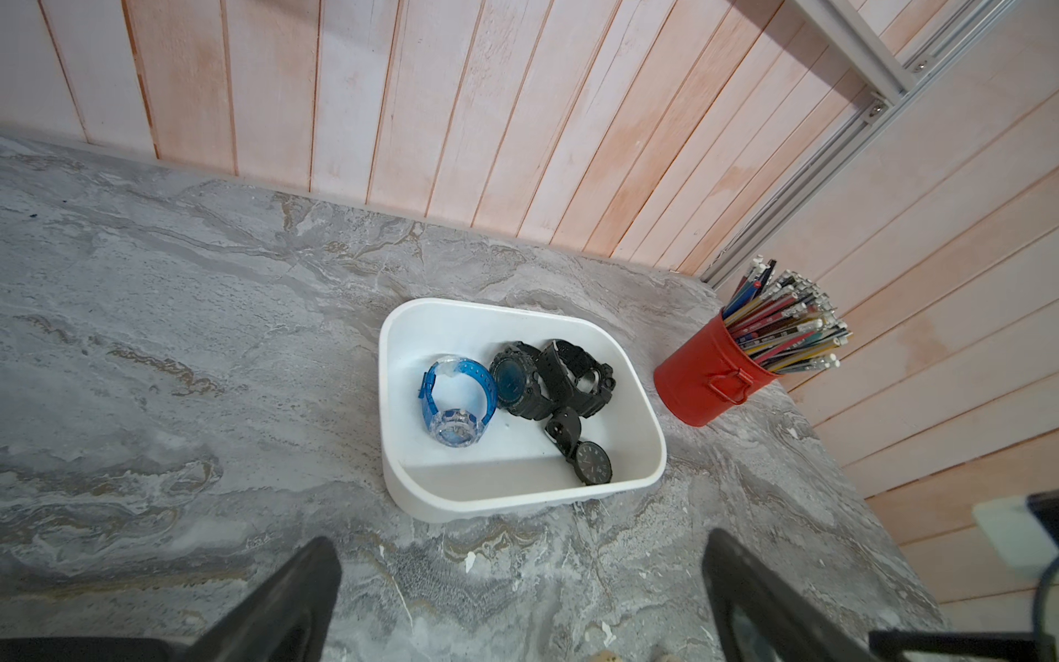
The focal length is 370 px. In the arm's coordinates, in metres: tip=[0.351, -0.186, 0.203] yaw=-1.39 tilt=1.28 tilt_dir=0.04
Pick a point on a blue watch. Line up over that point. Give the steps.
Blue watch: at (454, 426)
Where the gripper would land: (388, 649)
Offset right in the picture ≈ 0.013 m
Offset up in the picture ≈ 0.125 m
Picture right, in the arm's axes = (cos(yaw), sin(yaw)) = (cos(-1.39), sin(-1.39)) = (0.180, -0.984)
Picture up, in the arm's axes = (-sin(yaw), cos(yaw)) = (0.984, 0.180)
Move = offset right × picture right + offset up × picture up = 0.013 × (0.180, -0.984) + 0.125 × (0.984, 0.180) = (0.125, 0.010) m
Goal = tip + move = (0.351, -0.186) + (0.125, 0.010) = (0.476, -0.176) m
Distance to move = √(0.125² + 0.010²) = 0.125 m
Already lined up (within 0.02 m)? 0.125 ≥ 0.02, so no
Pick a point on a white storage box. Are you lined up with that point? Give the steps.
White storage box: at (513, 472)
Where the gripper would land: (388, 649)
Offset right in the picture ≈ 0.075 m
Offset up in the picture ≈ 0.115 m
Picture right, in the arm's axes = (cos(yaw), sin(yaw)) = (cos(-1.39), sin(-1.39)) = (0.180, -0.984)
Picture up, in the arm's axes = (-sin(yaw), cos(yaw)) = (0.984, 0.180)
Move = offset right × picture right + offset up × picture up = 0.075 × (0.180, -0.984) + 0.115 × (0.984, 0.180) = (0.127, -0.053) m
Goal = tip + move = (0.351, -0.186) + (0.127, -0.053) = (0.478, -0.239) m
Distance to move = √(0.127² + (-0.053)²) = 0.138 m
Lined up (within 0.02 m)? 0.138 ≥ 0.02, so no
